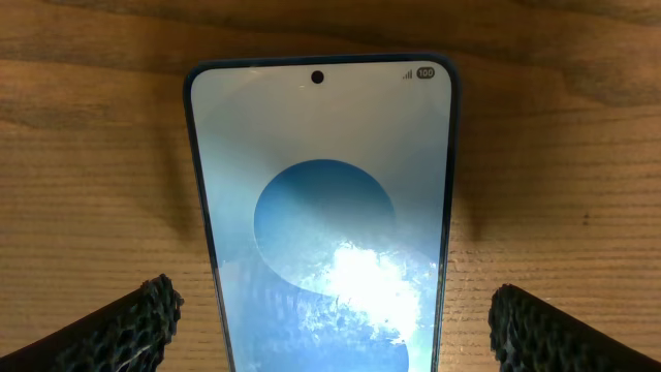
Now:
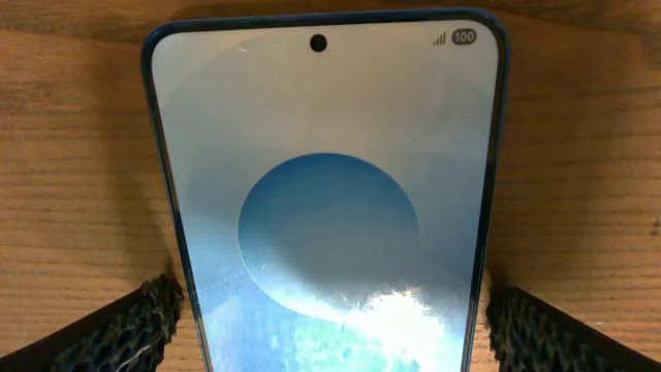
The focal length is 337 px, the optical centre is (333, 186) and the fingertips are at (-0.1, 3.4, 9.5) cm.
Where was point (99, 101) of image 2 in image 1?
[146, 119]
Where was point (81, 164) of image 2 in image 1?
[128, 168]
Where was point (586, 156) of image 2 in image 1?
[526, 162]
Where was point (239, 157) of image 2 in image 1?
[256, 162]
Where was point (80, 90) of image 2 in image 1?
[131, 110]
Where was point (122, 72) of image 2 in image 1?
[165, 97]
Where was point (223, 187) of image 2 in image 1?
[243, 186]
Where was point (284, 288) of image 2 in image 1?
[289, 268]
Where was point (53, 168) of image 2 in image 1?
[105, 172]
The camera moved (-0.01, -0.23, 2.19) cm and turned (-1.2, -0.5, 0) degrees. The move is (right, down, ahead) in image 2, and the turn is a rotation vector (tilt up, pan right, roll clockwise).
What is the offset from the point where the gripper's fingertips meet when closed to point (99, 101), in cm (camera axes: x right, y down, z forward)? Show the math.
Match in image 1: (146, 119)
Lens distortion: small
With the camera's turn undone = (146, 119) rotated by (1.2, 0.5, 0) degrees = (149, 112)
Parallax in x = 149 - 99 = 50 px
Pixels from centre = 149 - 333 = -184 px
Depth = (focal length × move right - pixels from centre × move ahead) / parallax = (337 × (-0.01) - (-184) × 2.19) / 50 = (-3.37 - (-402.96)) / 50 = 399.59 / 50 = 8.0 cm
Right of the camera = (x - centre x) × depth / focal length = (99 - 333) × 8.0 / 337 = -5.6 cm
Down from the camera = (y - centre y) × depth / focal length = (101 - 186) × 8.0 / 337 = -2.0 cm
From the fingertips = (right, down, depth) - fingertips = (-5.6, -2.0, 8.0) - (-0.1, 3.4, 9.5) = (-5.5, -5.4, -1.5) cm
If I closed now, would that point be between the fingertips? no
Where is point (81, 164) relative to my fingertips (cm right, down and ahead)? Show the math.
Match in image 1: (128, 168)
Lens distortion: small
With the camera's turn undone = (128, 168) rotated by (1.2, 0.5, 0) degrees = (132, 161)
Parallax in x = 132 - 81 = 51 px
Pixels from centre = 132 - 333 = -201 px
Depth = (focal length × move right - pixels from centre × move ahead) / parallax = (337 × (-0.01) - (-201) × 2.19) / 51 = (-3.37 - (-440.19)) / 51 = 436.82 / 51 = 8.6 cm
Right of the camera = (x - centre x) × depth / focal length = (81 - 333) × 8.6 / 337 = -6.4 cm
Down from the camera = (y - centre y) × depth / focal length = (164 - 186) × 8.6 / 337 = -0.6 cm
From the fingertips = (right, down, depth) - fingertips = (-6.4, -0.6, 8.6) - (-0.1, 3.4, 9.5) = (-6.3, -4.0, -0.9) cm
If I closed now, would that point be between the fingertips? no
